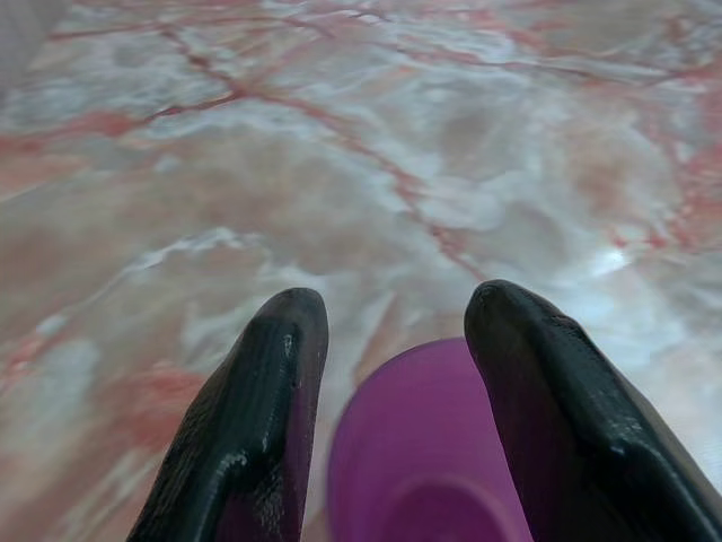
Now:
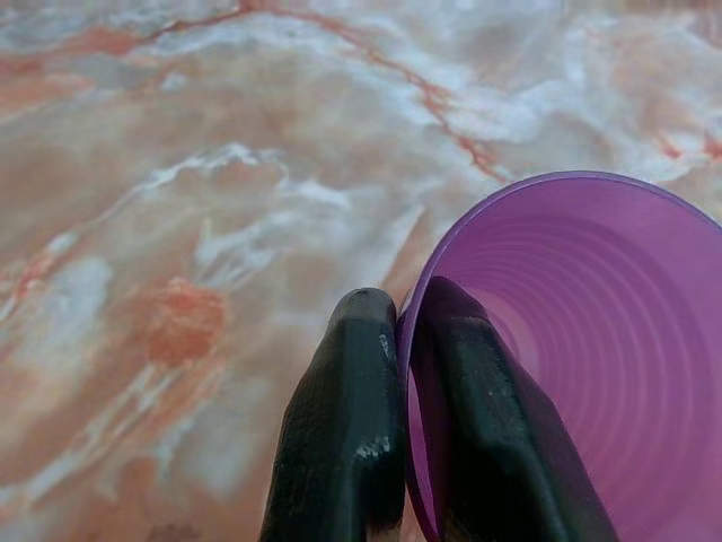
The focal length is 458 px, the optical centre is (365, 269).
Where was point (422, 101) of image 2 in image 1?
[396, 188]
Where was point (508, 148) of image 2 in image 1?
[473, 236]
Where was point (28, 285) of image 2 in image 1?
[17, 367]
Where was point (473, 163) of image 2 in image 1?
[441, 250]
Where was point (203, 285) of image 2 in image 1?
[188, 368]
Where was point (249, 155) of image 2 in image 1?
[235, 238]
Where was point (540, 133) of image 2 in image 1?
[502, 222]
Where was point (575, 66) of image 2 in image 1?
[534, 157]
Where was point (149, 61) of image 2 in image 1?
[144, 143]
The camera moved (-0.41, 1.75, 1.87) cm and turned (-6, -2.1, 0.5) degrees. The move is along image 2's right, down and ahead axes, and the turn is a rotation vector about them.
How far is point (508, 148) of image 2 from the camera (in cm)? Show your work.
Match in image 1: (473, 236)
Lens distortion: small
With the camera's turn undone = (473, 236) rotated by (6, 2.1, -0.5) degrees = (492, 186)
Shift in y = 186 − 148 = 38 px
Pixels from centre = 186 − 269 = -83 px
Depth = (focal length × move down − pixels from centre × move ahead) ÷ shift = (458 × 1.75 − (-83) × 1.87) ÷ 38 = (801.5 − (-155.21)) ÷ 38 = 956.71 ÷ 38 = 25.2 cm
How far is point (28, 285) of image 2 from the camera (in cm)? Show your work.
Match in image 1: (17, 367)
Lens distortion: small
With the camera's turn undone = (17, 367) rotated by (6, 2.1, -0.5) degrees = (49, 319)
Shift in y = 319 − 285 = 34 px
Pixels from centre = 319 − 269 = 50 px
Depth = (focal length × move down − pixels from centre × move ahead) ÷ shift = (458 × 1.75 − 50 × 1.87) ÷ 34 = (801.5 − 93.5) ÷ 34 = 708 ÷ 34 = 20.8 cm
